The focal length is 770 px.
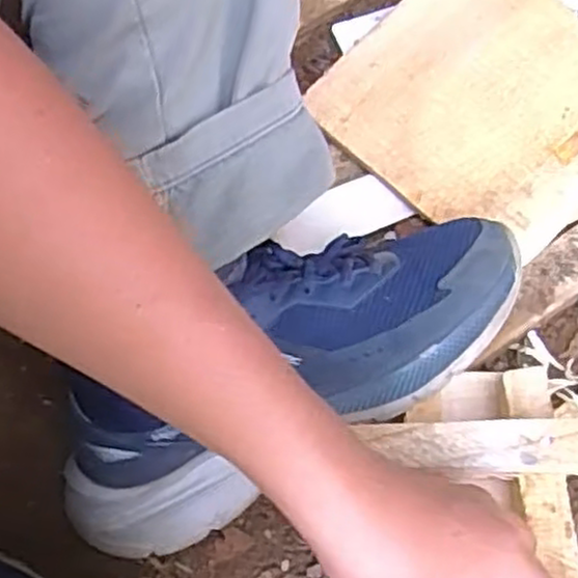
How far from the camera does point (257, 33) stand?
38.6 centimetres

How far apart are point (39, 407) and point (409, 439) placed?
0.774 feet

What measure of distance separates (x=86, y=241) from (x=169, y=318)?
0.040 m

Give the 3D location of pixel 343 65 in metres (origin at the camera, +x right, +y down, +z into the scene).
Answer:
(0.039, -0.159, 0.533)

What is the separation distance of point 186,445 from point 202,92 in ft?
0.611

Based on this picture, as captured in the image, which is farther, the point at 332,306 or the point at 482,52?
the point at 482,52

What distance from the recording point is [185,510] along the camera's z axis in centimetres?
42.8

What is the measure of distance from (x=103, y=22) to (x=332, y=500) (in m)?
0.230

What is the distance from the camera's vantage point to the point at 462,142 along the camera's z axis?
51.9 cm

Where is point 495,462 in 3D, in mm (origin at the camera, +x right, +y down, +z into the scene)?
(111, 92, 410)

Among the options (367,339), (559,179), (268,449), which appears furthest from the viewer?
(559,179)

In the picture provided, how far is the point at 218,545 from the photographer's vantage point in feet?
1.526

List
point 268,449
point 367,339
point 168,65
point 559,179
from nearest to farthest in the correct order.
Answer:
1. point 268,449
2. point 168,65
3. point 367,339
4. point 559,179

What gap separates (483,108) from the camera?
526 mm

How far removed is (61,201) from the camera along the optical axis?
26.5cm

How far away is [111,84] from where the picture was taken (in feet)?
1.168

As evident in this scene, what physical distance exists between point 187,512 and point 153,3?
0.859ft

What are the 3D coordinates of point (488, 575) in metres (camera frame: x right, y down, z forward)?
(0.088, 0.125, 0.339)

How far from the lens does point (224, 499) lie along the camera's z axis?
428 millimetres

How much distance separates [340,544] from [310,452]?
4.0 cm

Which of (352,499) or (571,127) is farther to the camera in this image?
(571,127)

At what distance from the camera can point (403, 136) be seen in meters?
0.520
